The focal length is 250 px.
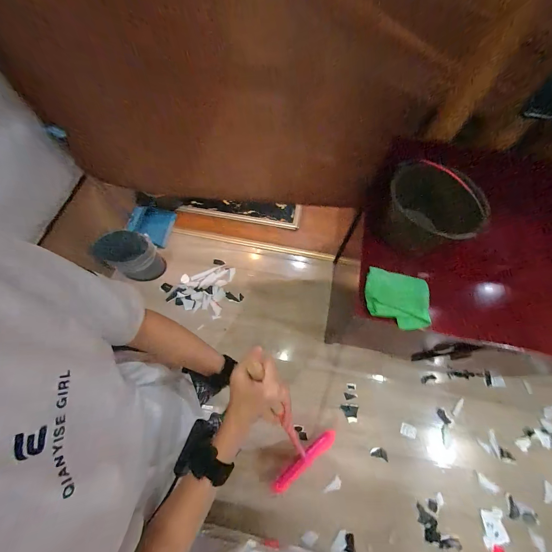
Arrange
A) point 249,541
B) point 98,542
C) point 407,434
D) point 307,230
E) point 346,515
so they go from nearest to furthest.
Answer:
1. point 98,542
2. point 249,541
3. point 346,515
4. point 407,434
5. point 307,230

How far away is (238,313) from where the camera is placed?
1346 mm

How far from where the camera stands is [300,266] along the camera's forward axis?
1.47m

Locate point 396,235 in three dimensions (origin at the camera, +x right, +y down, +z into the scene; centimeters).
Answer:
(57.8, -19.4, 118.3)

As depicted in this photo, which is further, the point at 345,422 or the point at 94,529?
the point at 345,422

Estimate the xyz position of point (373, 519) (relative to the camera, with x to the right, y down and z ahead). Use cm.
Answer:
(38.2, 95.6, 97.1)

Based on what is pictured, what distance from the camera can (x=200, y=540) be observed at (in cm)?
65.8

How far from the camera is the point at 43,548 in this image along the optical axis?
0.522ft

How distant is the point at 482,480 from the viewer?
3.331 ft

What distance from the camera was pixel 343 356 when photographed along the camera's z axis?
1.22 metres

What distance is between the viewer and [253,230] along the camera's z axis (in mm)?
1526

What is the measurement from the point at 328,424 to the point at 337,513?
0.31 meters

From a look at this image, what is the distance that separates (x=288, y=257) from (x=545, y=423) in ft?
4.74

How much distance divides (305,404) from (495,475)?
0.90 metres

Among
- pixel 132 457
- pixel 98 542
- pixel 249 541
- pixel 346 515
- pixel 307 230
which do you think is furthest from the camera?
pixel 307 230

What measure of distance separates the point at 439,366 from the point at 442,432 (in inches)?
11.16

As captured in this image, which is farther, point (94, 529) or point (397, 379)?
point (397, 379)

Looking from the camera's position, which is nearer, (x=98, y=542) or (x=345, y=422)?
(x=98, y=542)

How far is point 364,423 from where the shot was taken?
1139 millimetres

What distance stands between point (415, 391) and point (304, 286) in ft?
2.44

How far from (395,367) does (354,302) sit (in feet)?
1.19

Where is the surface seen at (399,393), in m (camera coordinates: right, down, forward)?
(0.587, 0.561, 1.178)

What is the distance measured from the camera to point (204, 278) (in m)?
1.41
